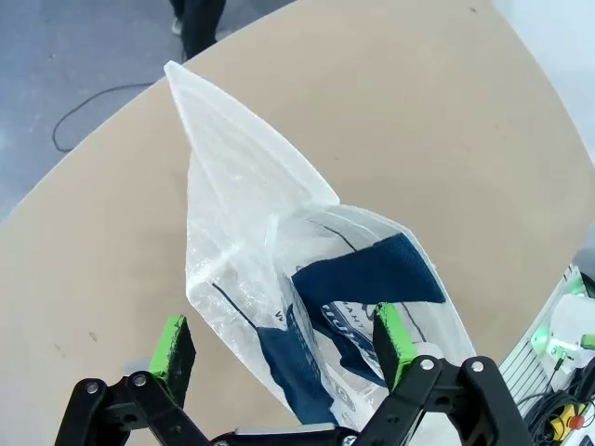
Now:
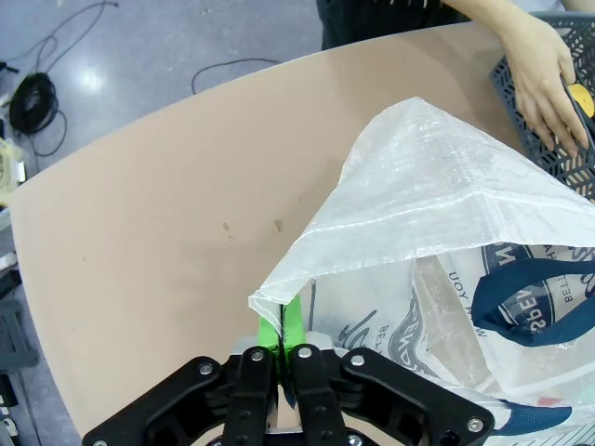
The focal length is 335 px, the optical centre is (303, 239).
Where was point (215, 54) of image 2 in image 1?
[67, 100]
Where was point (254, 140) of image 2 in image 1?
[49, 266]
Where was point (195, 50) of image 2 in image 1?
[49, 102]
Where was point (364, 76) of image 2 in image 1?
[124, 156]
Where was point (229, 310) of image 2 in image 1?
hidden
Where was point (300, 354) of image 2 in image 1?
on the gripper
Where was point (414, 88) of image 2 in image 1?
[178, 148]
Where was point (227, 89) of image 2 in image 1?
[16, 220]
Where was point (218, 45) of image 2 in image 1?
[69, 90]
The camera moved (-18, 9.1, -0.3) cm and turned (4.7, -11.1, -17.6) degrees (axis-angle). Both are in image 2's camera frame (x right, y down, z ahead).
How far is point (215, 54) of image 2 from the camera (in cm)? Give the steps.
Match in image 1: (67, 100)
Lens distortion: too large to triangulate
Depth ~ 137.8 cm
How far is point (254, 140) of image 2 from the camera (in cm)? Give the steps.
Match in image 1: (49, 266)
Lens distortion: too large to triangulate
Depth ~ 37.5 cm
